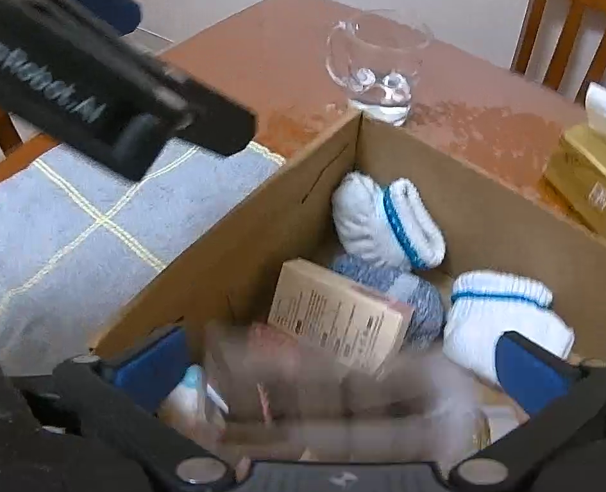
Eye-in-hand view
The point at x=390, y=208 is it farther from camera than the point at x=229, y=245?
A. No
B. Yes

B

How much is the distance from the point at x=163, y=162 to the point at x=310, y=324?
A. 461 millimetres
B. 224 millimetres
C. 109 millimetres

B

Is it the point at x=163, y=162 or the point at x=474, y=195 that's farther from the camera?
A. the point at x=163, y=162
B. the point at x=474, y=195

A

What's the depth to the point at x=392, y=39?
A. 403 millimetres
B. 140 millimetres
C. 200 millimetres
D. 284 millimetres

A

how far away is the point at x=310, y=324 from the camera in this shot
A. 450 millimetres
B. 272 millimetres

B

